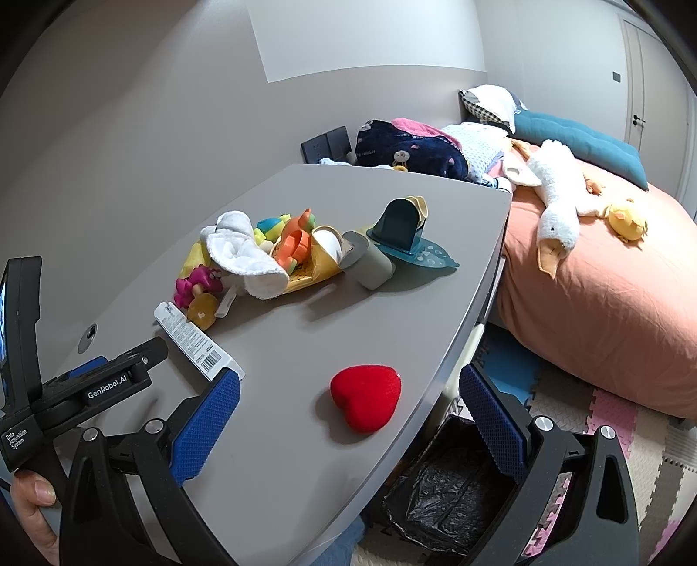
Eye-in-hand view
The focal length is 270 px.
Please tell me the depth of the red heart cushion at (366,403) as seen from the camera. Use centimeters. around 15.6 centimeters
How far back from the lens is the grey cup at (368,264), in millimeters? around 214 millimeters
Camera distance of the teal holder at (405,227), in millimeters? around 239 millimeters
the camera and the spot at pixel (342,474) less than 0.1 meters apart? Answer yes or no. no
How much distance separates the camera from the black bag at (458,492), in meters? around 0.593 meters
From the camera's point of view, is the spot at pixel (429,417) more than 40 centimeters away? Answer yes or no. yes
